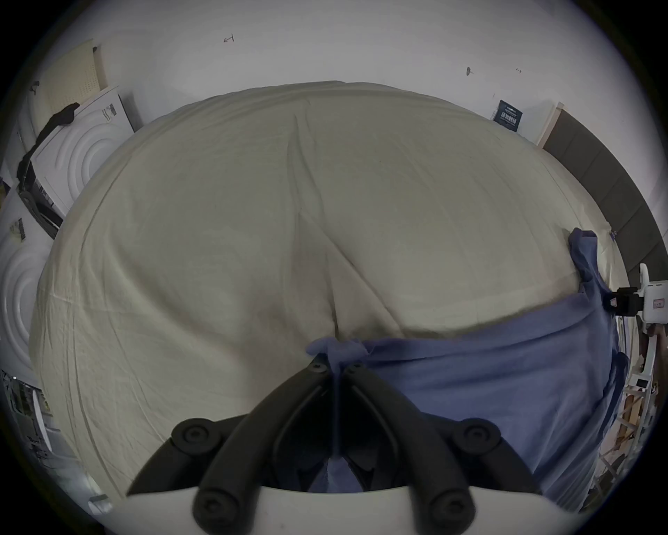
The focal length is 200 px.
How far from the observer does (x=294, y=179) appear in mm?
182

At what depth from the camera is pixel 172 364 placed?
10.0 cm

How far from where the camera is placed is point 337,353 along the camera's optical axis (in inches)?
3.94

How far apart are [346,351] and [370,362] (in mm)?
21

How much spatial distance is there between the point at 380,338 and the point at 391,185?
0.480ft

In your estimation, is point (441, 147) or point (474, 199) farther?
point (441, 147)

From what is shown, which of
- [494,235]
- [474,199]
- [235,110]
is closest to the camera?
[494,235]

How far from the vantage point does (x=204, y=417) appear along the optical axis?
0.283 feet

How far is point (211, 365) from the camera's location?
0.340ft

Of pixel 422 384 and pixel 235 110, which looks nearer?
pixel 422 384

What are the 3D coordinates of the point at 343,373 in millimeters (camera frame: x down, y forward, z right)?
(51, 87, 4)

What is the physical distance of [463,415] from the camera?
90 mm

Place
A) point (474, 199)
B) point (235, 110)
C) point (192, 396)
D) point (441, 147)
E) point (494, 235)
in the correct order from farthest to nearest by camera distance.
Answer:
point (235, 110) → point (441, 147) → point (474, 199) → point (494, 235) → point (192, 396)

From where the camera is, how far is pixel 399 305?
127mm

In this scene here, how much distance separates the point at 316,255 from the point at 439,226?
0.11 m

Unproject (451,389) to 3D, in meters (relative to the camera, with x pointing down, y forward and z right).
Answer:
(0.081, 0.101, 0.078)

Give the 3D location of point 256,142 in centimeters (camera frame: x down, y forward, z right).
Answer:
(-17.5, 22.6, -10.9)

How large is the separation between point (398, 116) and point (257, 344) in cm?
42.6

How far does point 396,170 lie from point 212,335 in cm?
23.1

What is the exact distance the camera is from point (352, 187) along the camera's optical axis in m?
0.18

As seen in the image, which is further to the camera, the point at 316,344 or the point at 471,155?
the point at 471,155

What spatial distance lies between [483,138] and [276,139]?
0.45 meters

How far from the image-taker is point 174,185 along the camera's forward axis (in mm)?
188
